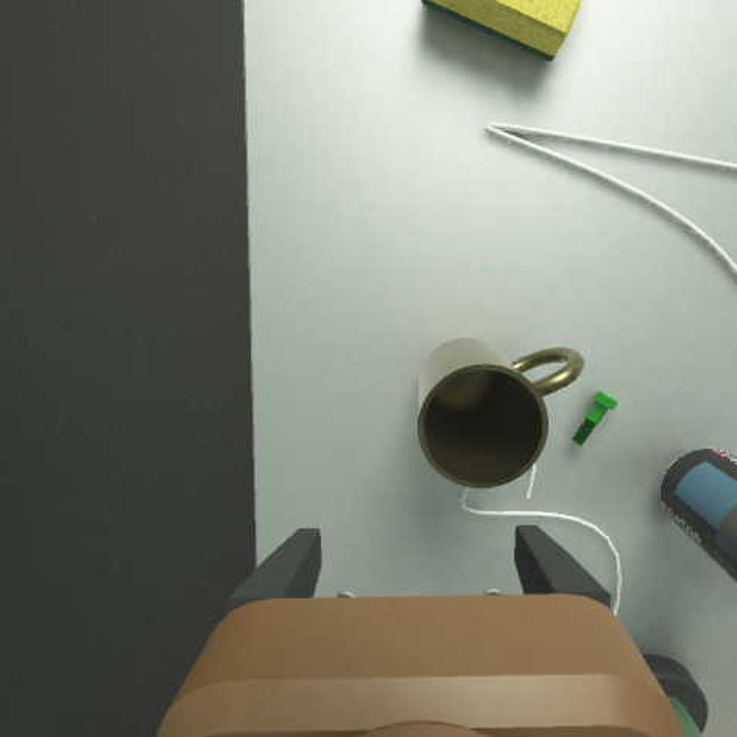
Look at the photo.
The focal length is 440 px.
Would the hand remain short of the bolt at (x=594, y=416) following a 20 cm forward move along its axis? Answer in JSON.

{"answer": false}

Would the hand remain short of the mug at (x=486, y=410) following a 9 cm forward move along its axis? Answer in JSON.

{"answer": true}

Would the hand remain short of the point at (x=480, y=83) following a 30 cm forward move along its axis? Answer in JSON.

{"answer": false}

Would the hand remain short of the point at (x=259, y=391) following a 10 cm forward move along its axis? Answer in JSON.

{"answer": true}

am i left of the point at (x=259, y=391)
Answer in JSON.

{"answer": false}

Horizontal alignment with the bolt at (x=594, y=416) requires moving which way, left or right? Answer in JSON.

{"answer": "right"}

